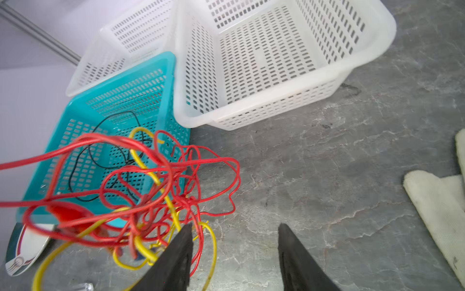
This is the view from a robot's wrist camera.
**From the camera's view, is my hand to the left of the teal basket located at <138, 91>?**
no

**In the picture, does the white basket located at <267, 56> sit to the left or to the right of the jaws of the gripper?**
right

